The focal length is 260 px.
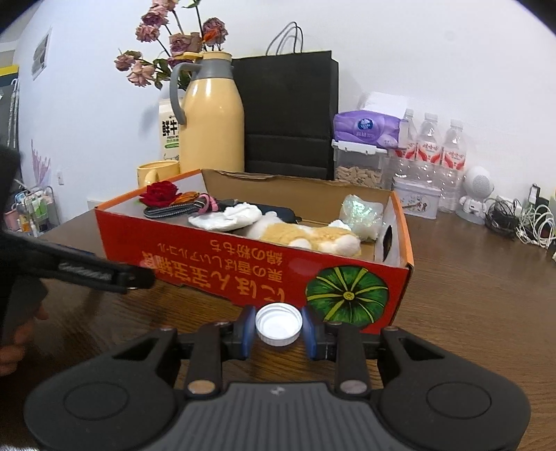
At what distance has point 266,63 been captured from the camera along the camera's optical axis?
472mm

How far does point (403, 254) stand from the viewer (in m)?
0.17

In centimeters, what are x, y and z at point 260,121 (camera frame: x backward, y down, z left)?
(-53.8, -29.4, 4.1)

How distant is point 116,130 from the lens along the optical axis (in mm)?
834

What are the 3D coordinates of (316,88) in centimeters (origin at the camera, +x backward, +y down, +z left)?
(-45.3, -33.4, -7.7)

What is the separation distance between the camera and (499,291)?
0.787ft

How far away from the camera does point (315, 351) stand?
93 mm

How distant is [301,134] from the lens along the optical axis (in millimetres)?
513

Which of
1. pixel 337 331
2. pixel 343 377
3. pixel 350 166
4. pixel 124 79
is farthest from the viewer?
pixel 124 79

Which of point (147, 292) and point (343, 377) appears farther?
point (147, 292)

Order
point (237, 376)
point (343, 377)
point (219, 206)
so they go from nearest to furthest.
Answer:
1. point (343, 377)
2. point (237, 376)
3. point (219, 206)

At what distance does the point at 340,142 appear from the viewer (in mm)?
467

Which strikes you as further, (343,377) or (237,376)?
(237,376)

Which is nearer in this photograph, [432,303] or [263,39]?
[432,303]

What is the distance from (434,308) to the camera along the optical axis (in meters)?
0.22

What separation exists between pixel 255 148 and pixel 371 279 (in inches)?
19.41

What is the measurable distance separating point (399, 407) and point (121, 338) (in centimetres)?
20.7

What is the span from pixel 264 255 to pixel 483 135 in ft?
2.09

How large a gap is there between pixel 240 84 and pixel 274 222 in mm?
452

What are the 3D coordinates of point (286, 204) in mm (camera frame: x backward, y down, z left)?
(-406, -72, -13)

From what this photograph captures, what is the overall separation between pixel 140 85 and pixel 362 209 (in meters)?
0.59

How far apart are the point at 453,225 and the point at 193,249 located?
50.0cm

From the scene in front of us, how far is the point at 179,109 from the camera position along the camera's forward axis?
40.3cm
